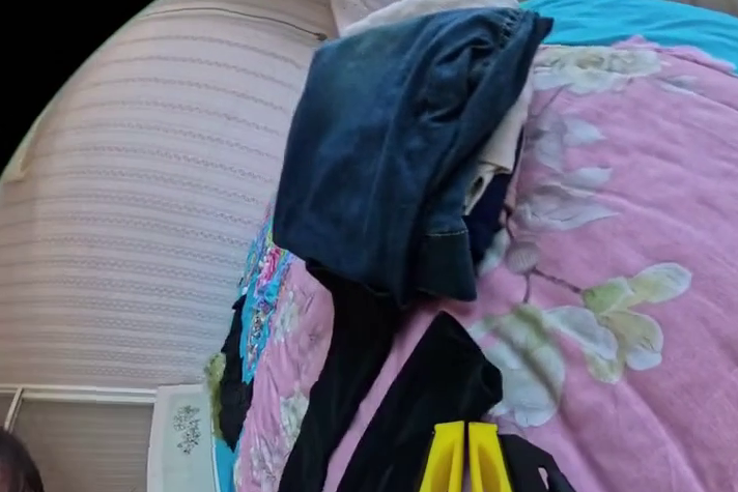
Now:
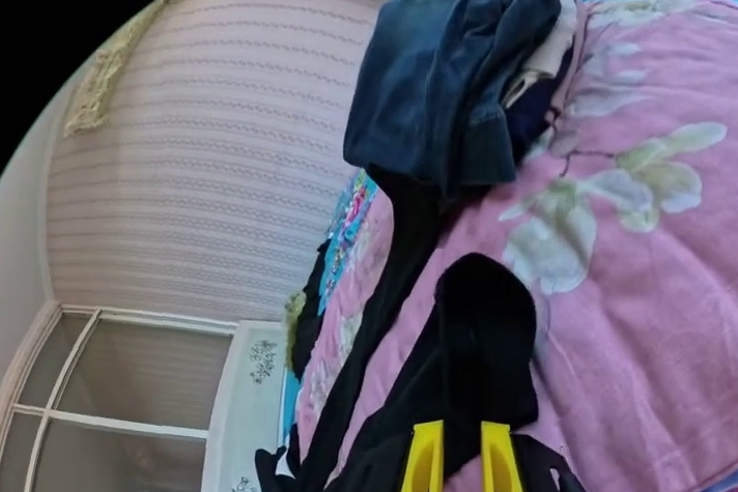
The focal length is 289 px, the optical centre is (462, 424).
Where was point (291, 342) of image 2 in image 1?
[217, 408]
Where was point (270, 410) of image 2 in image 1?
[204, 482]
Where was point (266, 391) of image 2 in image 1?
[197, 461]
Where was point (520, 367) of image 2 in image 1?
moved
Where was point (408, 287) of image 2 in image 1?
[365, 388]
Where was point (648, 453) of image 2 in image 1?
out of view
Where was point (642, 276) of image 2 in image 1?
[608, 425]
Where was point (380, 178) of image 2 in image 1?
[323, 276]
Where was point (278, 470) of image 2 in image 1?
out of view
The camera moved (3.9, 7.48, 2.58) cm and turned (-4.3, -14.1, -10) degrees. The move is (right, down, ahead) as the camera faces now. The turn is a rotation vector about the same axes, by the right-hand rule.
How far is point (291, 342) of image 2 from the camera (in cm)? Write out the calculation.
Same point in image 1: (217, 408)
Lens distortion: too large to triangulate
Estimated depth ≈ 126.7 cm
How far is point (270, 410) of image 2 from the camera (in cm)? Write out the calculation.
Same point in image 1: (204, 482)
Lens distortion: too large to triangulate
Estimated depth ≈ 152.5 cm
